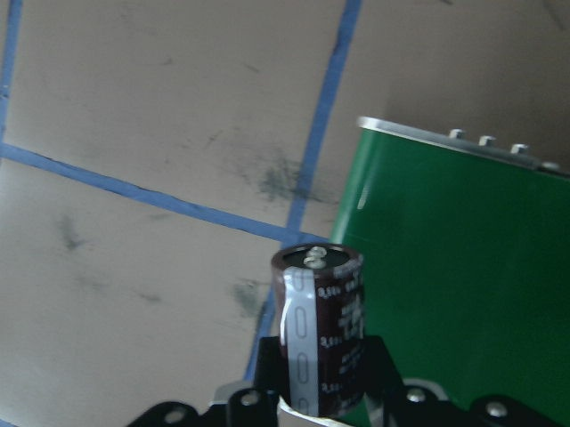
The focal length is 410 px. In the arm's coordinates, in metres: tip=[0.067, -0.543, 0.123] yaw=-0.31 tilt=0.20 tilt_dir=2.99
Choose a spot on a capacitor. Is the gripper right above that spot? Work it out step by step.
Capacitor: pixel (317, 277)
Going straight down, the gripper lands at: (319, 362)
Offset right in the image ≈ 0.005 m
Offset up in the image ≈ 0.045 m
Image right, in the arm's axes = (cos(yaw), sin(yaw)) = (cos(-0.31), sin(-0.31)) = (0.952, -0.305)
Image up, in the arm's axes = (-sin(yaw), cos(yaw)) = (0.305, 0.952)
Move = offset right × image right + offset up × image up = 0.005 × (0.952, -0.305) + 0.045 × (0.305, 0.952) = (0.018, 0.041) m
Target = tip + move = (0.067, -0.543) + (0.018, 0.041) = (0.085, -0.502) m
Distance to move = √(0.018² + 0.041²) = 0.045 m
Lined up (within 0.02 m)? 0.045 ≥ 0.02, so no
